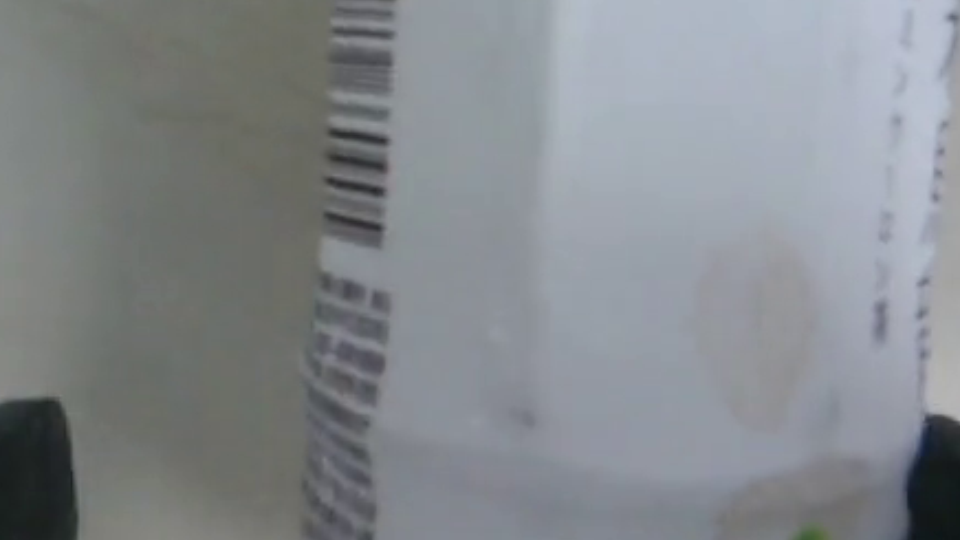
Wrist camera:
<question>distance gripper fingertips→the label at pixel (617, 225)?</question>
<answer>47 mm from the fingertips.</answer>
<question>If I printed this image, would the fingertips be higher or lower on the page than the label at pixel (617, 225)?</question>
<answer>The fingertips are lower in the image.</answer>
